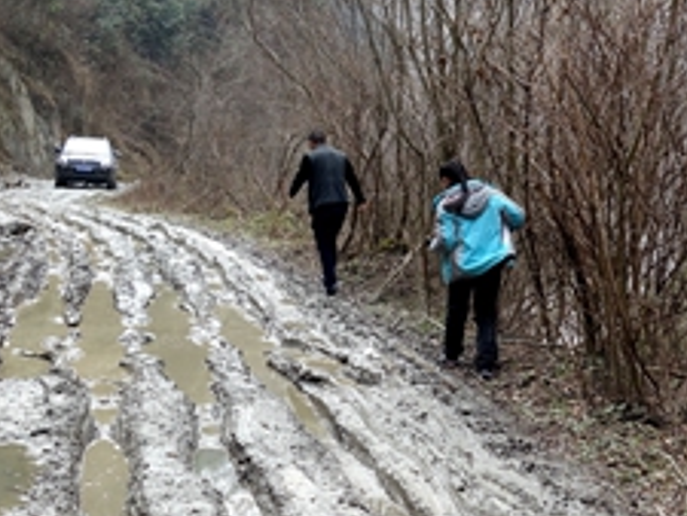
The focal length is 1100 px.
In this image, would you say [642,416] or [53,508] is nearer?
[53,508]

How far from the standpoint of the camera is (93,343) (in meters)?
9.38

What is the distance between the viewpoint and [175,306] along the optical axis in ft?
36.8

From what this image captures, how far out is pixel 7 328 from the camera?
391 inches

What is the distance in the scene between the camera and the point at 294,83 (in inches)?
771

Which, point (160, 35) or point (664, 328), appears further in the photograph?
point (160, 35)

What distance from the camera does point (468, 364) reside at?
931 cm

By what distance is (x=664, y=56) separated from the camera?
6.99 metres

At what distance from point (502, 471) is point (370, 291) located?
6883 mm

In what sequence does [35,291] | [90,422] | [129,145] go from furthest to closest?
[129,145] > [35,291] > [90,422]

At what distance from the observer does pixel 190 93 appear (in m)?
38.8

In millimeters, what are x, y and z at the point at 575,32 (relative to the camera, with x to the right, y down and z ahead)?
(1556, -1511, 7334)

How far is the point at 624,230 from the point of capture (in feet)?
24.7

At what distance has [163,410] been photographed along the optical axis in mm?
7295

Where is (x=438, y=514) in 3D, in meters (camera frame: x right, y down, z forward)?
(0.48, 1.31, 5.55)

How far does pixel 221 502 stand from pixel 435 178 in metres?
8.26

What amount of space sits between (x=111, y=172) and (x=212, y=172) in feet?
25.3

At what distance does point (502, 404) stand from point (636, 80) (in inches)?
101

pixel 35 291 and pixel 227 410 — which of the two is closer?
pixel 227 410

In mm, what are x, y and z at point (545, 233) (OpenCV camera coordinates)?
(1709, -209, 9236)

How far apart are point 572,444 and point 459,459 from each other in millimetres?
980

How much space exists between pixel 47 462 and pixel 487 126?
6.16 meters

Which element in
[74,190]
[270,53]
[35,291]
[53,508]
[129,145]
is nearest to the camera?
[53,508]
